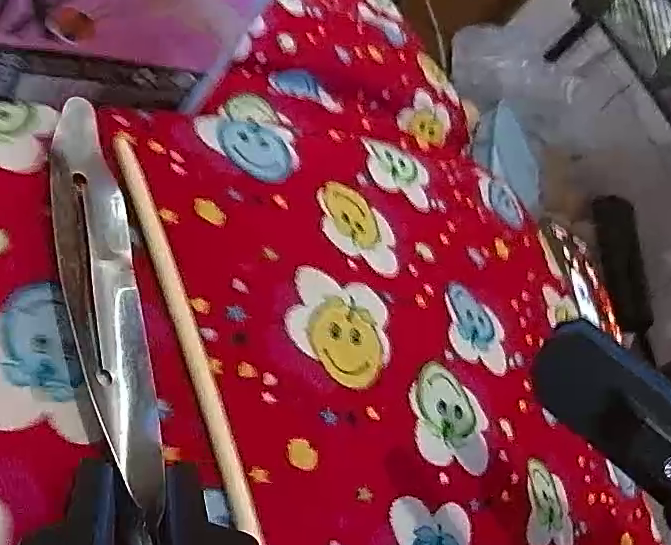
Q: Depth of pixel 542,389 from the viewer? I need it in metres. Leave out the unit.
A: 0.130
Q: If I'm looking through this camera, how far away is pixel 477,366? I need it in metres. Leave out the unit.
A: 0.225
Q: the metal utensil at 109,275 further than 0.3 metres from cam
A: No
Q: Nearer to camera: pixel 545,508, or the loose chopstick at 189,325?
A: loose chopstick at 189,325
